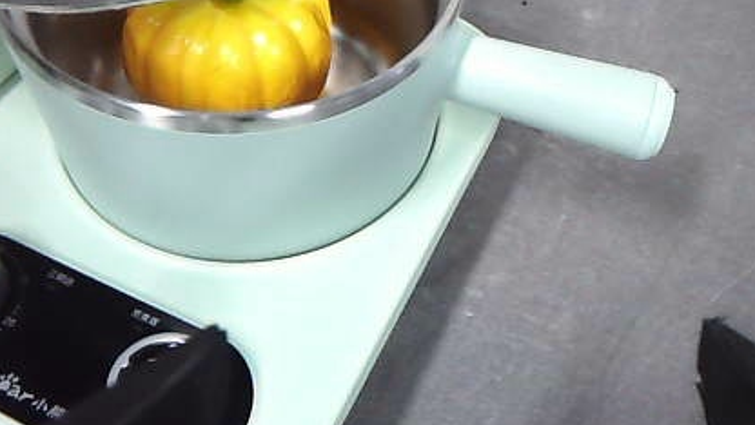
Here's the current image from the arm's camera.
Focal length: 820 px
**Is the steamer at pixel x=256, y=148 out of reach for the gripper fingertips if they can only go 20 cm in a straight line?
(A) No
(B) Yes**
A

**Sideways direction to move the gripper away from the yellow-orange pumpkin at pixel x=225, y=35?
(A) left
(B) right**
B

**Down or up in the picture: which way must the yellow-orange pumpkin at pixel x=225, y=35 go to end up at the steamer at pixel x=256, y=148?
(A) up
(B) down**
B

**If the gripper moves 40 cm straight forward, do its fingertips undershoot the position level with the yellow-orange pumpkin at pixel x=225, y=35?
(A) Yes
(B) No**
B

